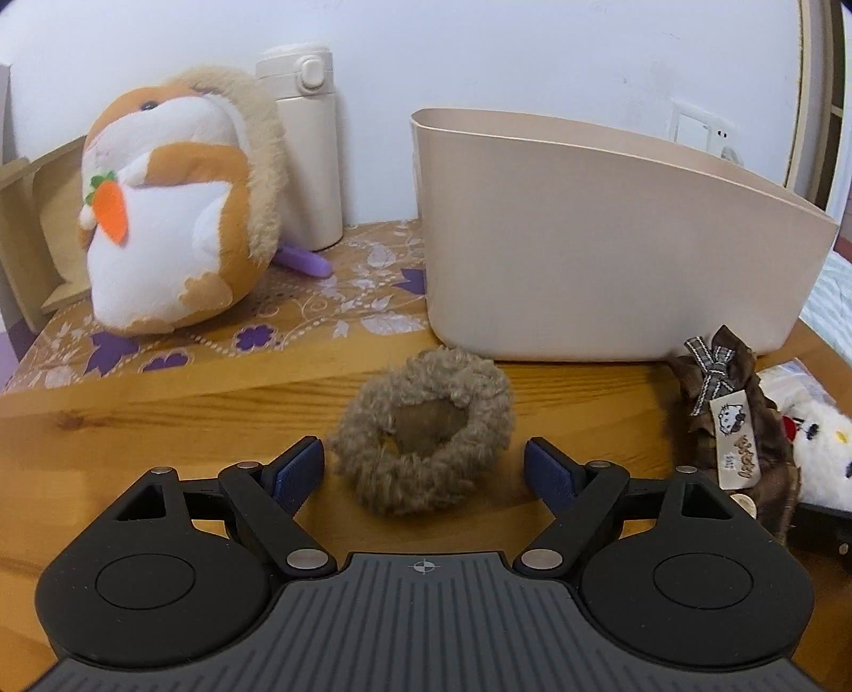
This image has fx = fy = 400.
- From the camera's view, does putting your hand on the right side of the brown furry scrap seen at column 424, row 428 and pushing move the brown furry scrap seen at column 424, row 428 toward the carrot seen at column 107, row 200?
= yes
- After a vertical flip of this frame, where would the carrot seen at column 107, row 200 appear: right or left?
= left
